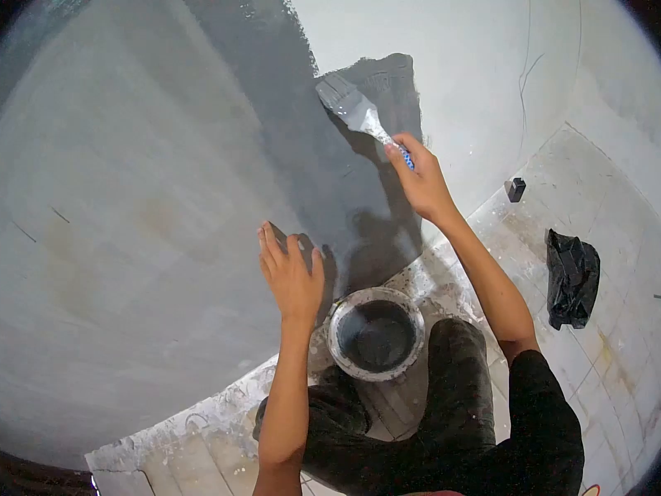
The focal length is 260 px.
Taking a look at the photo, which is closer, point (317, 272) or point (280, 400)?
point (280, 400)

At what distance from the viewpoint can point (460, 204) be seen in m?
0.98

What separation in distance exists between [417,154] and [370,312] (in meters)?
0.74

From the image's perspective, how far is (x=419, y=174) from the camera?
32.1 centimetres

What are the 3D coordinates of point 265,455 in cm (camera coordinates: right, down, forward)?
(-9.8, 31.4, 28.1)

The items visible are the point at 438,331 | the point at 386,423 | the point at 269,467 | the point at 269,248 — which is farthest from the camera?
the point at 386,423

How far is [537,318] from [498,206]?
0.50m

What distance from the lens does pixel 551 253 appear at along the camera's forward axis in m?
0.74

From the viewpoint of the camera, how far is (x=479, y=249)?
320 mm

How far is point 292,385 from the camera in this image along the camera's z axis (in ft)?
1.15

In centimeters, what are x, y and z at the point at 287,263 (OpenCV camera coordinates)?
(-7.3, 2.5, 42.7)

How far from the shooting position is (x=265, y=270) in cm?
45.1

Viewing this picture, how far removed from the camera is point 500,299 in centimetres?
30.8

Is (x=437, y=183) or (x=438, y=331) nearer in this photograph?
(x=437, y=183)

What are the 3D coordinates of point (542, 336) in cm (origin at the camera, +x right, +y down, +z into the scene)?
(78.4, 31.6, 64.5)

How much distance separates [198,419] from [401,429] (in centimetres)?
85.9

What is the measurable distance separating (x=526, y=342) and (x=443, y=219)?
231mm

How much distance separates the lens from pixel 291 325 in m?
0.39

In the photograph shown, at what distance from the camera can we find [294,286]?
0.41 meters

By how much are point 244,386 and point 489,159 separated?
1469 millimetres

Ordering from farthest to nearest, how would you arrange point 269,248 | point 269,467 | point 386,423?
point 386,423 → point 269,248 → point 269,467

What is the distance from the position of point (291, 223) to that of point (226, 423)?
0.91m

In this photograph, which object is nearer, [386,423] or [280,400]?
[280,400]
